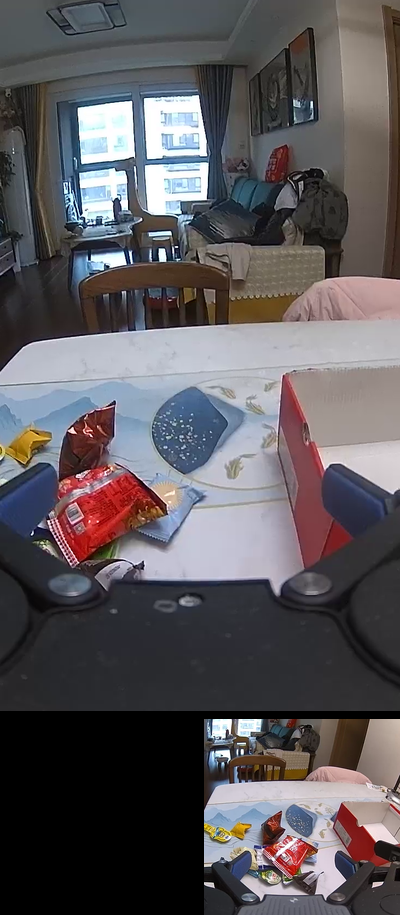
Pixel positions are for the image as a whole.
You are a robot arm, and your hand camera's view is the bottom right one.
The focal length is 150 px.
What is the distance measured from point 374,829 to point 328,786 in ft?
1.237

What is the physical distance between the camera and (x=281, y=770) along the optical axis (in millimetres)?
1145

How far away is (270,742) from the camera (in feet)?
7.934

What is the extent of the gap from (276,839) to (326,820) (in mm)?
239

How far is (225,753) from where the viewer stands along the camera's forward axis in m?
3.334

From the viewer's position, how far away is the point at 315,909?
53mm

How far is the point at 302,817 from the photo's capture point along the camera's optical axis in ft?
1.857

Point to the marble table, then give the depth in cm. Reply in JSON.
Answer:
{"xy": [275, 791], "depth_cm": 68.7}

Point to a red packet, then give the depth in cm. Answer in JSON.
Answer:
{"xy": [290, 854], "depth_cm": 35.5}

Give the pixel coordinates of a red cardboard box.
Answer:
(365,827)

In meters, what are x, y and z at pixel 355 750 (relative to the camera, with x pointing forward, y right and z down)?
(2.534, 1.031, -1.254)

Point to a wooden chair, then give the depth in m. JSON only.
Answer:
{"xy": [257, 760], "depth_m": 1.055}

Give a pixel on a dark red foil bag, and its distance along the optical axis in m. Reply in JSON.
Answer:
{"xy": [273, 828], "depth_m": 0.399}

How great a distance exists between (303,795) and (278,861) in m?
0.425

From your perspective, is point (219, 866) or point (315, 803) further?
point (315, 803)

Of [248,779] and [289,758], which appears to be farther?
[248,779]

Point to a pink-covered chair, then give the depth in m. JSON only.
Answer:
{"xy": [335, 775], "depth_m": 1.073}

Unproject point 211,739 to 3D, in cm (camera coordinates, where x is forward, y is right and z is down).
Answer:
(281.4, -217.1, -189.3)

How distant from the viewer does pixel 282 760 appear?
1.097m

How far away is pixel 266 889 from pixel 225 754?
398.5 cm

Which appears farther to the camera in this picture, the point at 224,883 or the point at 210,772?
the point at 210,772

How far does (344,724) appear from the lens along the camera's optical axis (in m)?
2.119

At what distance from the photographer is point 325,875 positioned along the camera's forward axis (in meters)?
0.376
